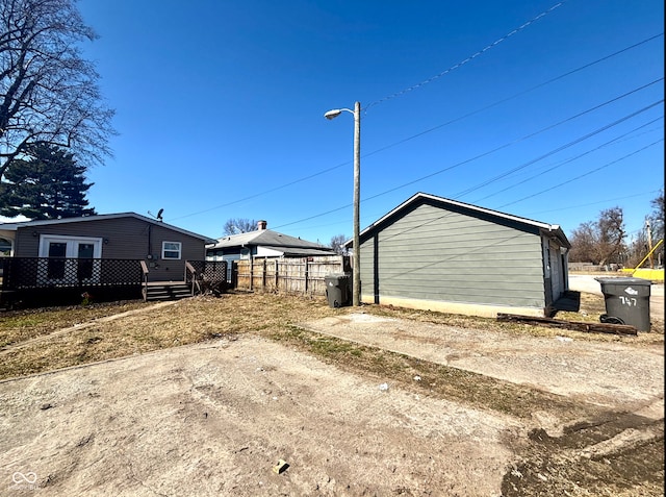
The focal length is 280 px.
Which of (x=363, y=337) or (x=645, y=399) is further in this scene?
(x=363, y=337)

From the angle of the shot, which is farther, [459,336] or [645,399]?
[459,336]

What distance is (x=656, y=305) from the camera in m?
9.53

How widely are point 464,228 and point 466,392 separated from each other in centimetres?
704

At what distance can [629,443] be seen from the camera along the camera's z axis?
2543mm

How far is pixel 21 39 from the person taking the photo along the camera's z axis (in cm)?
1683

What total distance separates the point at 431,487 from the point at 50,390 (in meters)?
4.66

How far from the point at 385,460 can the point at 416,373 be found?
2.08 m

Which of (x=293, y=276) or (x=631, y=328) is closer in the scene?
(x=631, y=328)

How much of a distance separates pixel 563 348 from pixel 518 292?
3.23 meters

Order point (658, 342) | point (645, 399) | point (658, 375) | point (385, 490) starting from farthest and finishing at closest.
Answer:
point (658, 342), point (658, 375), point (645, 399), point (385, 490)

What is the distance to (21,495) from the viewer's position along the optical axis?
196 cm

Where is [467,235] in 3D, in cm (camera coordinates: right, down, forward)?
(450, -42, 948)

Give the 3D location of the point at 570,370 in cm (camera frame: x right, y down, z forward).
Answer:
(364, 186, 435)

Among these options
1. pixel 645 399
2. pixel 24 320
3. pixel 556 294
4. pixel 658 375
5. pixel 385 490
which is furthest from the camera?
pixel 556 294

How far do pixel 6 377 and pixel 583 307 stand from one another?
1521cm

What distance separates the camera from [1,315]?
8812mm

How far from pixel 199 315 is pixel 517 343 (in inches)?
347

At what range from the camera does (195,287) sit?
45.9 ft

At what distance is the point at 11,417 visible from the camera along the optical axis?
3010 mm

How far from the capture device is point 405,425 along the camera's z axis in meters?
2.82

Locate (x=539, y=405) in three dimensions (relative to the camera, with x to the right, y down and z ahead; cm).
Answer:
(235, 179, 323)

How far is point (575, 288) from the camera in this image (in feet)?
60.4
